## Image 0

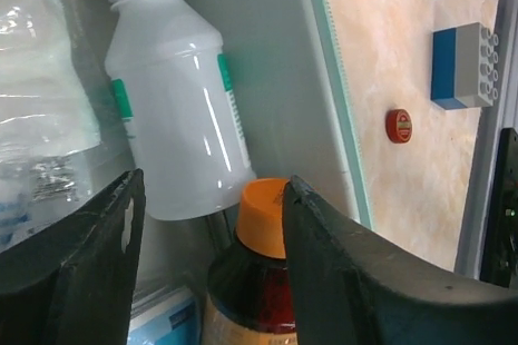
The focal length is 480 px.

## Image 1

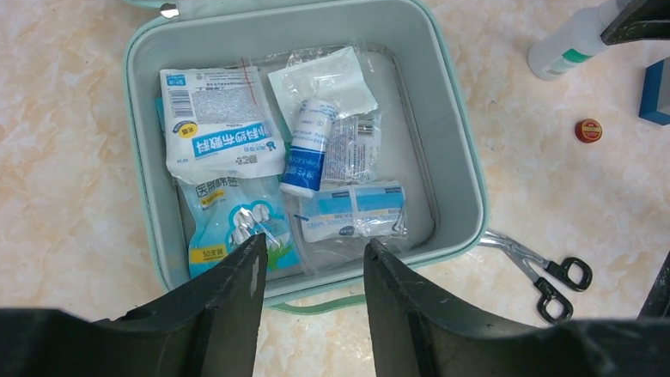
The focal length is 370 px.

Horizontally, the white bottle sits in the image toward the right.
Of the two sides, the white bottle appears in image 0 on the left.
